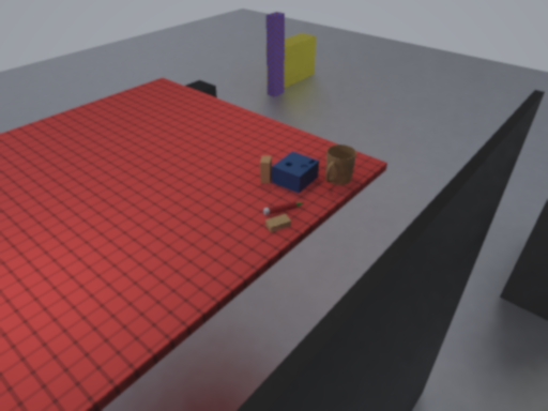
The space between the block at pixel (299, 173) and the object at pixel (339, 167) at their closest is 19 millimetres.
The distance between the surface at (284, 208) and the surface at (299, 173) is 108 millimetres.
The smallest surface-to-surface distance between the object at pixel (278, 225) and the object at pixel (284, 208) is 26 millimetres.
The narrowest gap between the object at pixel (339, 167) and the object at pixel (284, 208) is 93 millimetres.
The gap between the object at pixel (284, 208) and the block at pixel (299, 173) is 52 millimetres.
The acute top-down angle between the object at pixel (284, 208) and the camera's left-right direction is 20°.
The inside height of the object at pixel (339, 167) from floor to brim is 80 millimetres.
